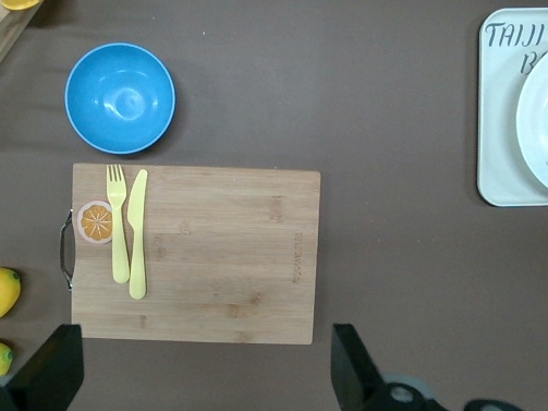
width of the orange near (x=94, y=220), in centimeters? 5cm.
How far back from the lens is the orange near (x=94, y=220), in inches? 22in.
